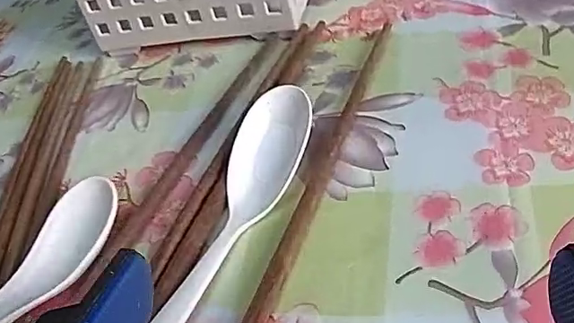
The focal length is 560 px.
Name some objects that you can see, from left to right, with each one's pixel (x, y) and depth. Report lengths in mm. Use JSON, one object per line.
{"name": "brown wooden chopstick", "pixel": [129, 230], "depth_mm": 227}
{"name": "brown wooden chopstick", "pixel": [177, 253], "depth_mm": 212}

